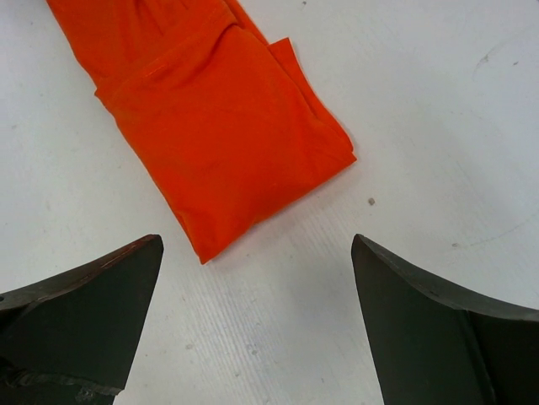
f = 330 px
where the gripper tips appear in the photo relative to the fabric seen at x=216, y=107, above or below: below
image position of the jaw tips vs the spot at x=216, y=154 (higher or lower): lower
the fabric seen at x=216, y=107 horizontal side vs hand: left
